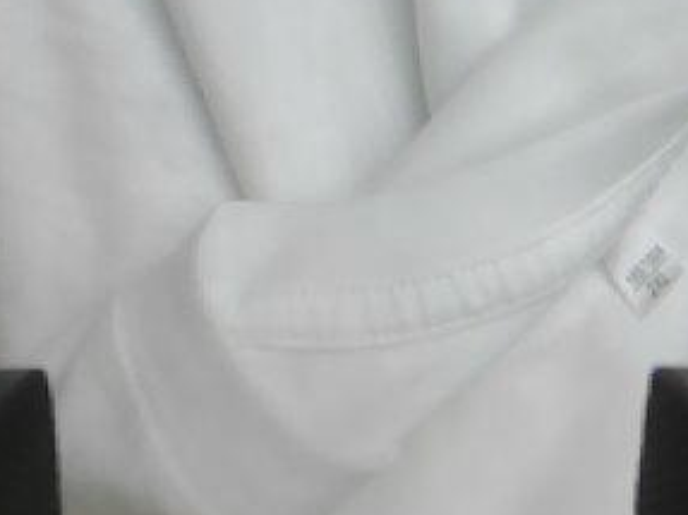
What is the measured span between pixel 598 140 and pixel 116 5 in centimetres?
10.3

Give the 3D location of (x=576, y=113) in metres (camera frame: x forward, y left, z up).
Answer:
(0.237, -0.047, 0.029)

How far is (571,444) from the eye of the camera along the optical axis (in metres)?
0.250

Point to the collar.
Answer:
[403, 283]

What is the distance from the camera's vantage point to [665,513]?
0.113 m

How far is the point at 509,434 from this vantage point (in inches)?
9.86

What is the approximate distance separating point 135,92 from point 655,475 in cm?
15.7

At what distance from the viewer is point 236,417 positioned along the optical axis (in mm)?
209

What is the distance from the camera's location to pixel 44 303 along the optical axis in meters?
0.244

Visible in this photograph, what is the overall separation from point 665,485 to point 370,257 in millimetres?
114

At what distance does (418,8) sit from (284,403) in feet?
0.277

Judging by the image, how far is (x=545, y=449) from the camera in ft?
0.822

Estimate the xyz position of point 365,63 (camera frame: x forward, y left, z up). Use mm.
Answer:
(241, -4, 40)

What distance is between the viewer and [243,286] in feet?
0.703

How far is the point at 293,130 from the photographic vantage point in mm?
241
